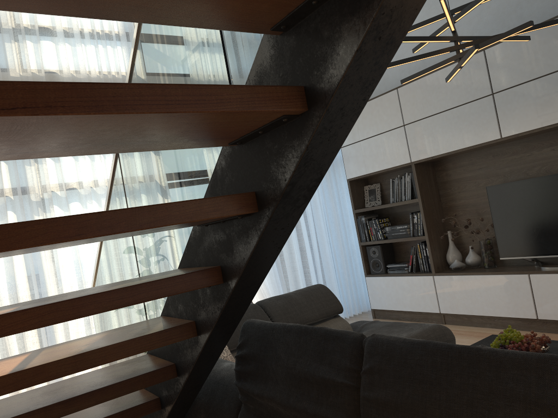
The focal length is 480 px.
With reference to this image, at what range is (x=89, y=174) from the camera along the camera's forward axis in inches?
181

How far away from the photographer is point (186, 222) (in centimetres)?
106

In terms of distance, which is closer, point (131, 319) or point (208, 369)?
point (208, 369)

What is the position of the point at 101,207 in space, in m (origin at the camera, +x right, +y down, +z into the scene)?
(-1.65, -0.01, 4.49)

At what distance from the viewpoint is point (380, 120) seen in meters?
5.24

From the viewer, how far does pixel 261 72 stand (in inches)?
42.4

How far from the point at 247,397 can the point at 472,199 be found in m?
3.85

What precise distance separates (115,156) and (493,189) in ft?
11.7

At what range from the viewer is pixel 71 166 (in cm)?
453

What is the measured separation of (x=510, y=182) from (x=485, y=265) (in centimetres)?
83

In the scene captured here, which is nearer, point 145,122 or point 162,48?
point 145,122

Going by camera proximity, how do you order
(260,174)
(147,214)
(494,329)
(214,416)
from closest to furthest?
(147,214) < (260,174) < (214,416) < (494,329)

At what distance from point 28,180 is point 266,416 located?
11.5ft

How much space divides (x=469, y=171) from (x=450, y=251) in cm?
83

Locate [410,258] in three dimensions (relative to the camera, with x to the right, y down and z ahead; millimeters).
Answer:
(1435, 544, 5269)

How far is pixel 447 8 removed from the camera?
2.34 metres

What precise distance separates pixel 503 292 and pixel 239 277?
3.74 metres

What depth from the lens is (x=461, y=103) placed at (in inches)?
174

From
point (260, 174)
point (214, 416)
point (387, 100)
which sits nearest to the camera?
point (260, 174)

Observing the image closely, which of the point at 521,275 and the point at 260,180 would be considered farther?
the point at 521,275

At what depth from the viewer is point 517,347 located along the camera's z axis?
8.79 ft

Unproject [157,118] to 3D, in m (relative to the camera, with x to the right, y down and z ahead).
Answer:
(-0.21, -0.15, 0.82)

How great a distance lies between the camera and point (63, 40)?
177 inches
